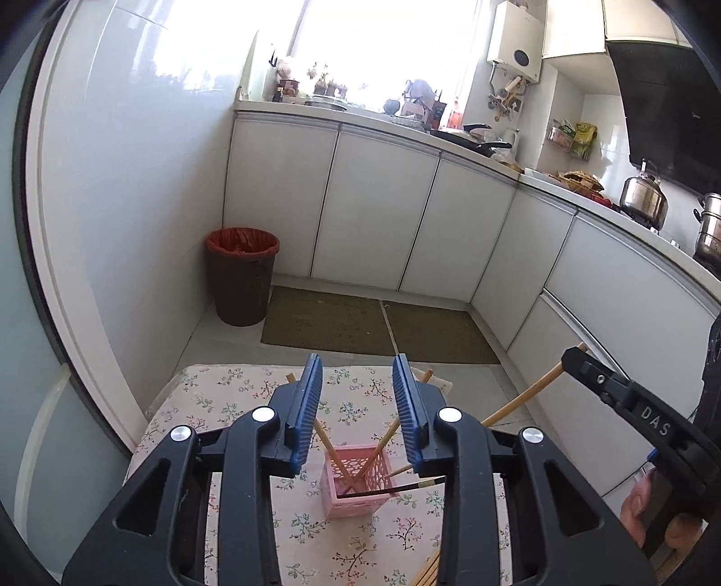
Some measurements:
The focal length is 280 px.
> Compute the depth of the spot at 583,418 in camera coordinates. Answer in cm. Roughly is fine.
approx. 59 centimetres
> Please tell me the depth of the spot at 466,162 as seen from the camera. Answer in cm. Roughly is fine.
approx. 98 centimetres
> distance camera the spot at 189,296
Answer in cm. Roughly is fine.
approx. 78 centimetres
